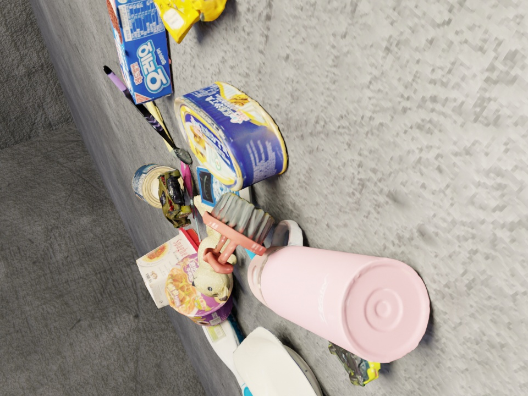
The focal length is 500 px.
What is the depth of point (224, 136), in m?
0.456
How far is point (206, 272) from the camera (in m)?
0.694
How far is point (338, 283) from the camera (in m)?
0.373
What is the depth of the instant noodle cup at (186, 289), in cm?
85.2
